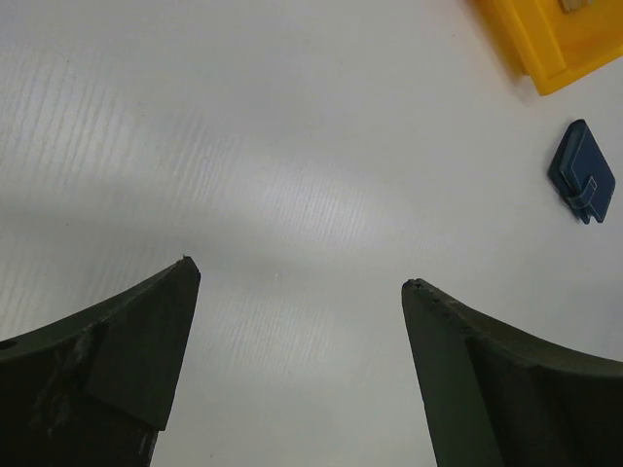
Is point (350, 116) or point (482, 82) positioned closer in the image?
point (350, 116)

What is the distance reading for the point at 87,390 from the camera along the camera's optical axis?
79mm

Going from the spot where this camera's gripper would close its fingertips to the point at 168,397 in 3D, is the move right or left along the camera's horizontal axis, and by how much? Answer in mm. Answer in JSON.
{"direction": "left", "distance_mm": 41}

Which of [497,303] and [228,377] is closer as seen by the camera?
[228,377]

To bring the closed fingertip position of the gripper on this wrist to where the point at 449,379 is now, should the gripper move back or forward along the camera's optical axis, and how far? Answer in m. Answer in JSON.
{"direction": "back", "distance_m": 0.051}

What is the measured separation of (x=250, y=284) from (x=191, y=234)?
0.181 feet

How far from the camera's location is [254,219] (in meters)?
0.27

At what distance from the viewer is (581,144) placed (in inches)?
16.22

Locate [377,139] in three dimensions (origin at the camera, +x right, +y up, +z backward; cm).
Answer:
(5.1, 8.0, -30.8)

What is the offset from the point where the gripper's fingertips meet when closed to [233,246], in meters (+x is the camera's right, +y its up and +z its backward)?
(-0.049, 0.013, -0.114)

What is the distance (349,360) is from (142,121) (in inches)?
9.49

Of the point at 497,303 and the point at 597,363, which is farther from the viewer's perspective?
the point at 497,303

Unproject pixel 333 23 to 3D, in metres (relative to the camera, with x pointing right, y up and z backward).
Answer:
(0.014, 0.157, -0.276)

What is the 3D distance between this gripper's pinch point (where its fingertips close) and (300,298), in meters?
0.15

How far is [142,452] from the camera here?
0.341ft

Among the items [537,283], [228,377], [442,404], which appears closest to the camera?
[442,404]

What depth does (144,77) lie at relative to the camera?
22.3 cm

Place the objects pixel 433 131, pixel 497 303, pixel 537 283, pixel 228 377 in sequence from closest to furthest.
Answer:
1. pixel 228 377
2. pixel 433 131
3. pixel 497 303
4. pixel 537 283

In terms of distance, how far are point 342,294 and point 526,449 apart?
246mm

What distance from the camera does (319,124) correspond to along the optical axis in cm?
28.2

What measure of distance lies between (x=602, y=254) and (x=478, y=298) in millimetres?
249

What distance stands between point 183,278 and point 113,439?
2.33 inches

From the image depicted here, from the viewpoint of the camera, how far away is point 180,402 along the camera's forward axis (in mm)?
260

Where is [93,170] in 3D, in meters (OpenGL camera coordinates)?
(-0.127, 0.039, -0.217)

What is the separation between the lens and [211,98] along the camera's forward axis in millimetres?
243

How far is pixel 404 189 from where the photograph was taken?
0.33 meters

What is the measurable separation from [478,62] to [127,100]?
0.998ft
